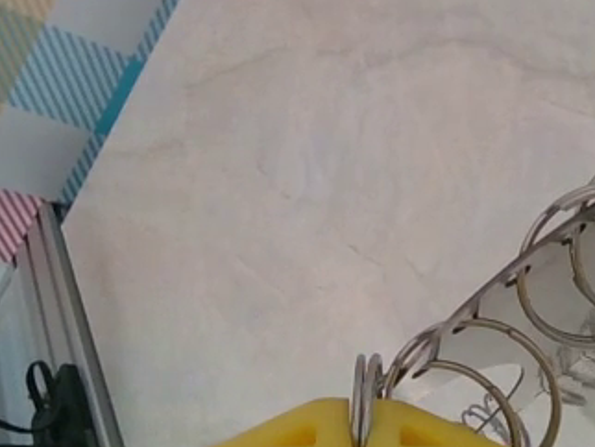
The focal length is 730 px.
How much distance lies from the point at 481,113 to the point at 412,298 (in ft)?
0.30

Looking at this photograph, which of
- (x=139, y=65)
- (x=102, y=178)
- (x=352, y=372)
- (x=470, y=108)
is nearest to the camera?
(x=470, y=108)

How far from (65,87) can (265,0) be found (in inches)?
10.67

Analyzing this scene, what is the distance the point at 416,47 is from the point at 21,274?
20.47 inches

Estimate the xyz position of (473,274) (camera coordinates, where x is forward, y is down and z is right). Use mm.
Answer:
(312, 22, 76)

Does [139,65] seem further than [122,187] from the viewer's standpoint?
Yes

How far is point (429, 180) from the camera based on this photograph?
1.132 ft

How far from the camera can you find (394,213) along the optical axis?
0.36m

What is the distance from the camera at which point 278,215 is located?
434 millimetres

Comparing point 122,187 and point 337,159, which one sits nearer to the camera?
point 337,159

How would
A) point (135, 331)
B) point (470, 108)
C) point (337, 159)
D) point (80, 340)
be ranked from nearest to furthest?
point (470, 108) → point (337, 159) → point (135, 331) → point (80, 340)

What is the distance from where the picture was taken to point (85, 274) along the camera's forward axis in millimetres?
631

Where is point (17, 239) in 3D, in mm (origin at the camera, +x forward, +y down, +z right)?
(768, 15, -287)

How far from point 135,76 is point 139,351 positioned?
0.30 metres

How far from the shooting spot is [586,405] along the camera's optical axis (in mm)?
261

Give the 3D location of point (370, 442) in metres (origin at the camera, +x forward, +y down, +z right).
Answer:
(0.080, 0.024, 0.008)

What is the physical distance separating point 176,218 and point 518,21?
293 mm

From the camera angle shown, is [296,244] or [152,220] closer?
[296,244]

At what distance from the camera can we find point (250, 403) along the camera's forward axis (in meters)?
0.41

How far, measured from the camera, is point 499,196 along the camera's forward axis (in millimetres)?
310

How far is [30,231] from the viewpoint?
75.6 centimetres

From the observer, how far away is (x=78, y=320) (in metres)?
0.62

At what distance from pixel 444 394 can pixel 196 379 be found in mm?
195
